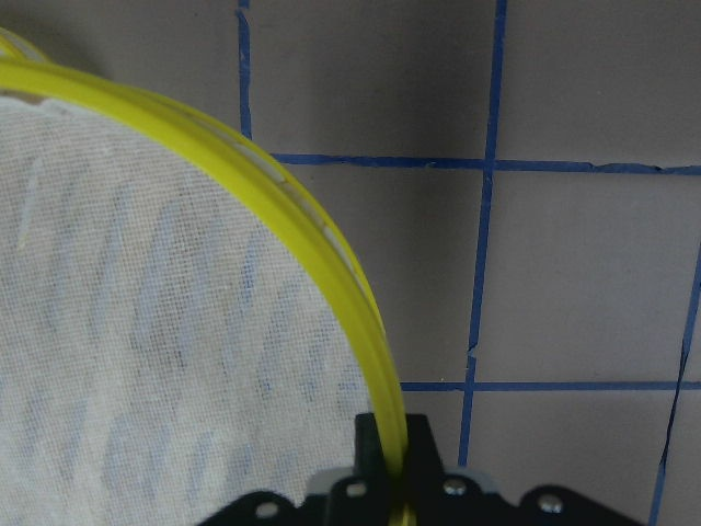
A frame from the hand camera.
point (585,25) observed depth: 47.7 centimetres
point (569,235) observed depth: 52.1 centimetres
point (142,107) observed depth: 11.3 centimetres
point (551,447) observed depth: 57.6 centimetres
point (676,311) observed depth: 54.6 centimetres
